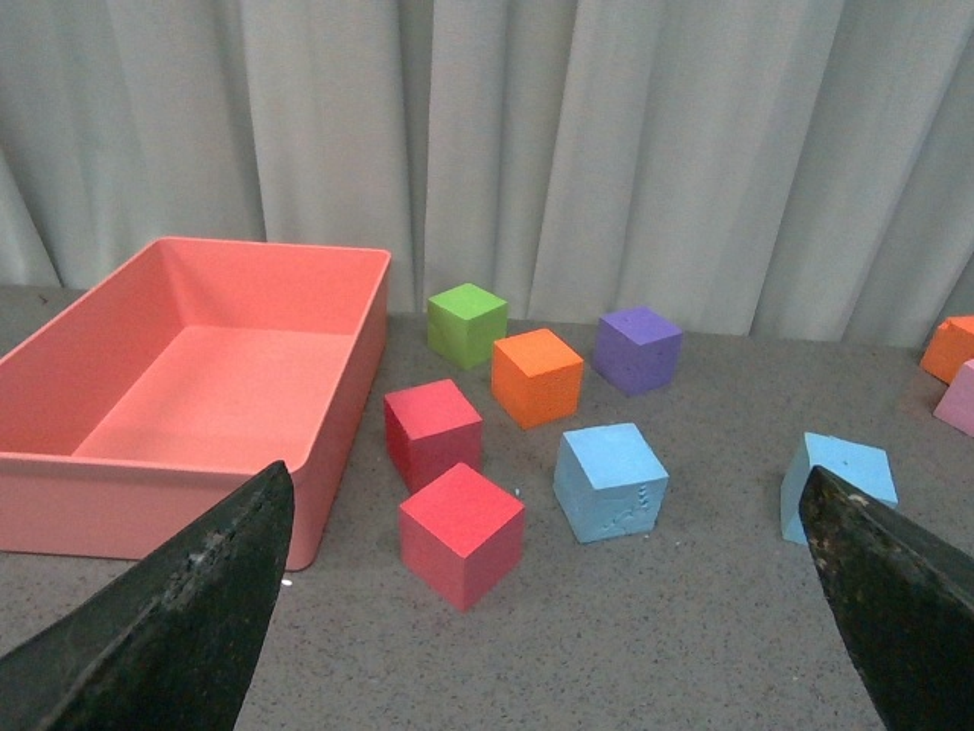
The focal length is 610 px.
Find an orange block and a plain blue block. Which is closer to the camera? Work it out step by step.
Orange block: at (536, 373), depth ≈ 52.7 cm
Plain blue block: at (611, 478), depth ≈ 42.2 cm
Depths: 42.2 < 52.7
Closer to the camera: plain blue block
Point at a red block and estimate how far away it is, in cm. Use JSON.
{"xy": [461, 526], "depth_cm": 38.1}
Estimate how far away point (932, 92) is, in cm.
56.4
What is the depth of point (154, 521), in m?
0.38
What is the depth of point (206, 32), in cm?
58.9
